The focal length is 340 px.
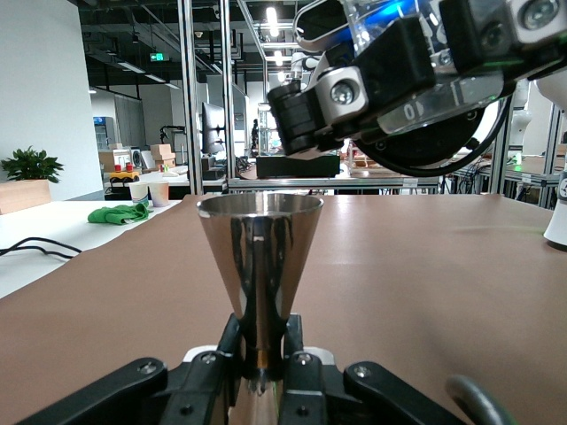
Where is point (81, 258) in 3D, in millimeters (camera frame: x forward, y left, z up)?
(661, 398, -83)

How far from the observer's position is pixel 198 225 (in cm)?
91.1

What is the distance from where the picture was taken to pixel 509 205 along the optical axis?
1.086 metres

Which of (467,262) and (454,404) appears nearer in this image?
(454,404)

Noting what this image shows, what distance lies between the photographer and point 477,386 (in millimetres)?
302

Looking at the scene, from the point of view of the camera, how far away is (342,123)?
0.173 meters

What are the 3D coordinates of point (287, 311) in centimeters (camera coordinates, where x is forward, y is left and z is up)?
(14.2, -0.1, -3.9)

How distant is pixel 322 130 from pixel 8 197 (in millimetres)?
1338

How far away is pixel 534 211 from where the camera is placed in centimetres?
100.7

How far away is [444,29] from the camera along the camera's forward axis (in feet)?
0.498

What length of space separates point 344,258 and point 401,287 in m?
0.149

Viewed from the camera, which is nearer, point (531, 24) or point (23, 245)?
point (531, 24)

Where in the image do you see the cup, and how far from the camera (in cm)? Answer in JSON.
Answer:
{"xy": [260, 251], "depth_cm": 12.1}

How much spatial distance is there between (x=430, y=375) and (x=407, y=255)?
1.151 feet

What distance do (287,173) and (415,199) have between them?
2.983 feet

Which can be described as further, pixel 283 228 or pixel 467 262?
pixel 467 262

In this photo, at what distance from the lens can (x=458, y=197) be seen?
1249 mm

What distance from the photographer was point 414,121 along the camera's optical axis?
0.163 meters
